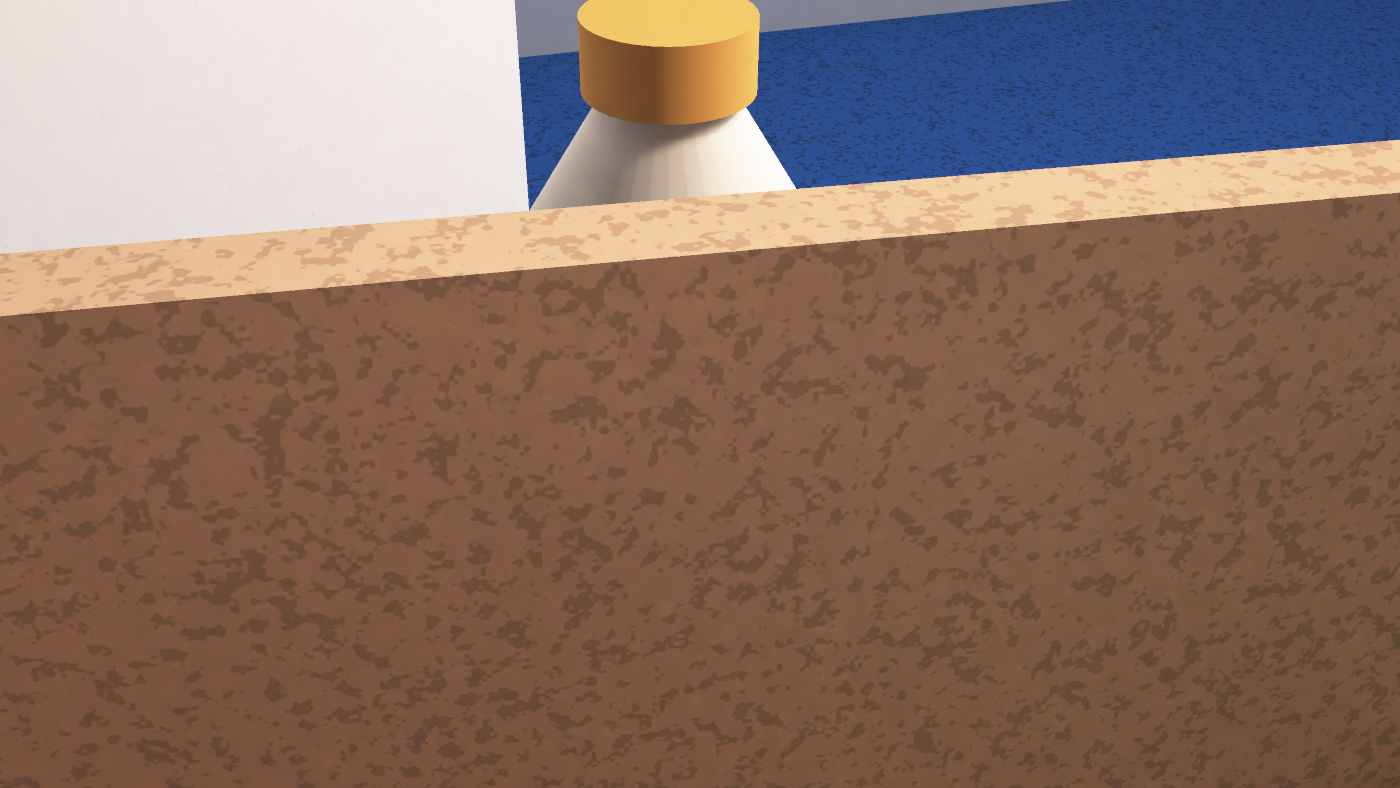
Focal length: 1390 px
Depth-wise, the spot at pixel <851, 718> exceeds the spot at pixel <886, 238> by 4 cm.
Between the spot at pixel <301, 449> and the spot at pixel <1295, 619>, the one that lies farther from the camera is the spot at pixel <1295, 619>.
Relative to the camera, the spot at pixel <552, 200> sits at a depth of 24 cm.
